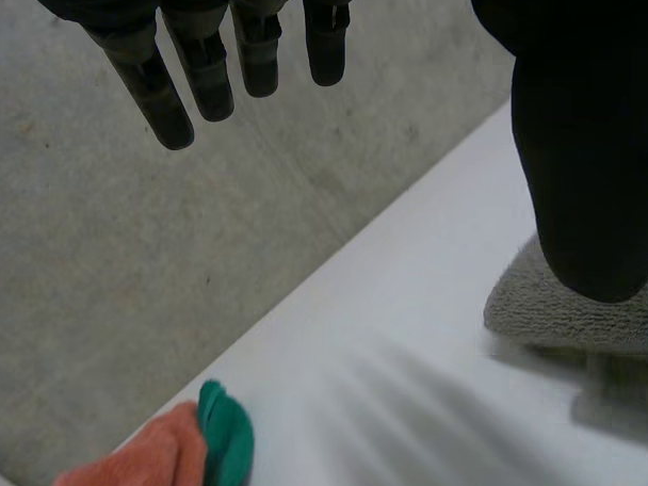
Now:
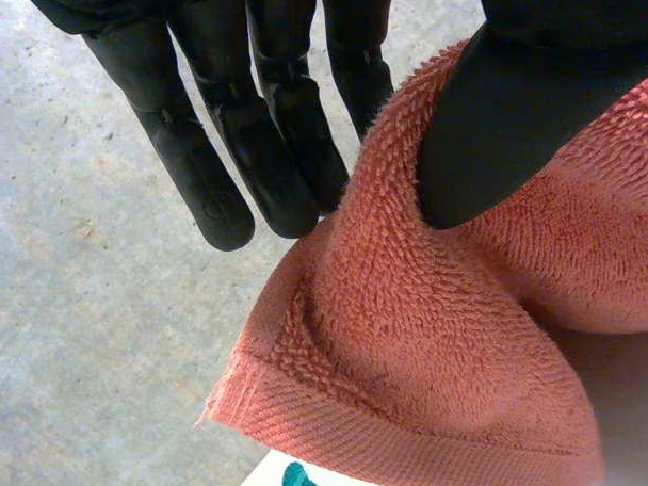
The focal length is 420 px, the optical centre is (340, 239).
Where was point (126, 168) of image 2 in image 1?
[73, 61]
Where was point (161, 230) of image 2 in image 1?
[110, 135]
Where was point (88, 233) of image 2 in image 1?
[28, 128]
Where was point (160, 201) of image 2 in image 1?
[110, 104]
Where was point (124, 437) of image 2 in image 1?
[60, 339]
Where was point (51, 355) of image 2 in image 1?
out of view
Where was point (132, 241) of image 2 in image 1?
[77, 142]
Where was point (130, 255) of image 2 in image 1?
[74, 157]
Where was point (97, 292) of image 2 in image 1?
[36, 192]
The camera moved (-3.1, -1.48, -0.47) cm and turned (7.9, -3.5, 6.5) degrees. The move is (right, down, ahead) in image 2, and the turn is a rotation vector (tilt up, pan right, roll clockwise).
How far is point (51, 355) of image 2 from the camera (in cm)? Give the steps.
Same point in image 1: out of view, so can't triangulate
Depth by eye ≈ 54.9 cm
